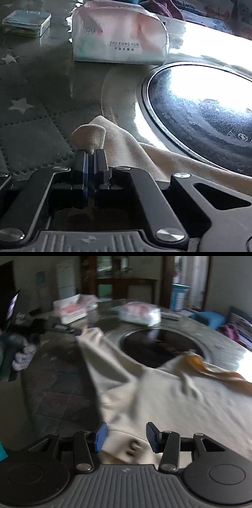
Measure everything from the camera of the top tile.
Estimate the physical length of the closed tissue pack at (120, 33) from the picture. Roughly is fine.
122 mm.
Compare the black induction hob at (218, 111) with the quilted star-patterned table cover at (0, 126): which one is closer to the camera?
The quilted star-patterned table cover.
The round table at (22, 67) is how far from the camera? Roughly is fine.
324 mm.
